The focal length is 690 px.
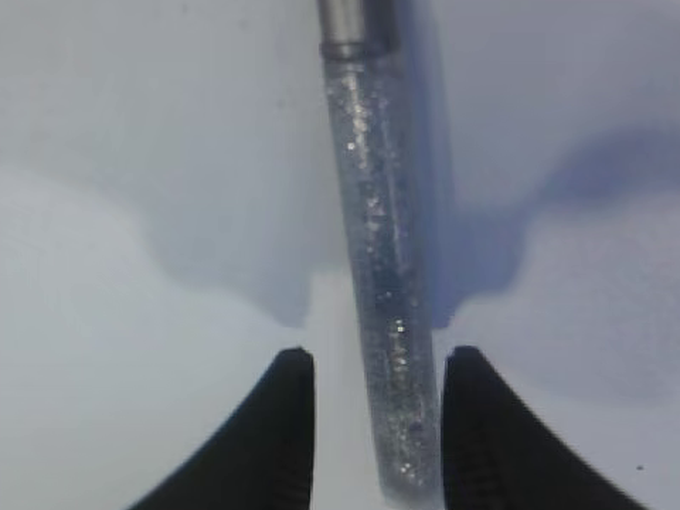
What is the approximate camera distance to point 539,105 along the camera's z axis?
0.406 ft

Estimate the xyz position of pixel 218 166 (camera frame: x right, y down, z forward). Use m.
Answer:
(-0.023, -0.017, 0.133)

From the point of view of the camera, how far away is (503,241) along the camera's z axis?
5.27 inches

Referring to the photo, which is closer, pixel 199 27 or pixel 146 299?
pixel 199 27

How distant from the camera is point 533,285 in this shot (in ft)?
0.449

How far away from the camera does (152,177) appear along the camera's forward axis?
135 mm

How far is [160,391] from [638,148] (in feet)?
0.355

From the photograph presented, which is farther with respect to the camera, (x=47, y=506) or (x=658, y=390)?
(x=47, y=506)

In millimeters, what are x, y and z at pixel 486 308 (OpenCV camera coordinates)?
(29, 11, 140)

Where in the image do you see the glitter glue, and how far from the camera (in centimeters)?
(386, 323), 13.2 centimeters

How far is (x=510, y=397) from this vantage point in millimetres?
99

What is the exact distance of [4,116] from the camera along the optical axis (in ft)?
0.436

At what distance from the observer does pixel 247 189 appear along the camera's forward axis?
13.4 cm

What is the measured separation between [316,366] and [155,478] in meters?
0.047

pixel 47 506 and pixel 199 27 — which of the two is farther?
pixel 47 506

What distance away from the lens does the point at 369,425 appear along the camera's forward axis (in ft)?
0.498

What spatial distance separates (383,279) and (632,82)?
0.186 ft

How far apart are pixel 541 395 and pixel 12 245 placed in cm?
11.2
